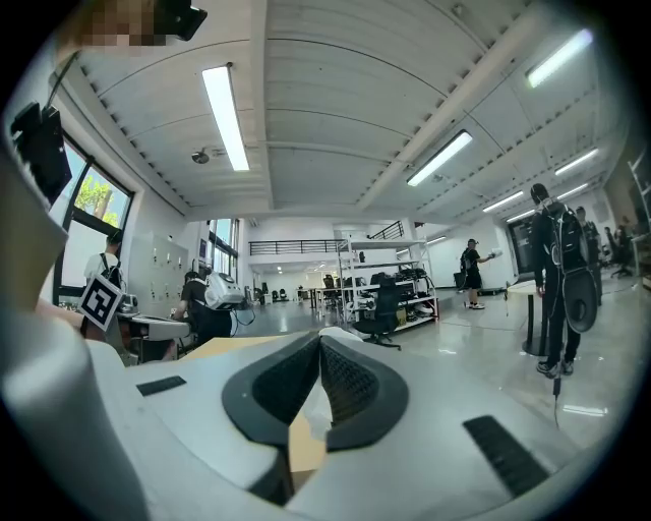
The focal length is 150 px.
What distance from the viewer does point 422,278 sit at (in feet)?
9.342

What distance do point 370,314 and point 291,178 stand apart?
260.2cm

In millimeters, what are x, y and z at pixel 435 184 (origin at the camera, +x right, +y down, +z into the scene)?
(2260, -1559, 2563)

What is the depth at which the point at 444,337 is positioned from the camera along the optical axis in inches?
78.27

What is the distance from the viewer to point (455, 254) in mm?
4051

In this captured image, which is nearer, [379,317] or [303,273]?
[379,317]

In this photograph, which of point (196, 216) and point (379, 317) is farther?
point (196, 216)

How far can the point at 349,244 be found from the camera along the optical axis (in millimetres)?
2574

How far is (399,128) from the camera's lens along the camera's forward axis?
1430 millimetres

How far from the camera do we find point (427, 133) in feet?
4.322

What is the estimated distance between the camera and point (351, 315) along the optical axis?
111.40 inches

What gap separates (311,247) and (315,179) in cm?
287.5

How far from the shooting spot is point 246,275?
480.4cm

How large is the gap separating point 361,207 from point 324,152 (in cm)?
160.1

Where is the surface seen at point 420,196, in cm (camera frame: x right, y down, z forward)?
(218.5, -146.8, 305.7)

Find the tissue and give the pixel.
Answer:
(314, 408)

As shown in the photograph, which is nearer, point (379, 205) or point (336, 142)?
point (336, 142)

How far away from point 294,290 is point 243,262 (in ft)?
6.463
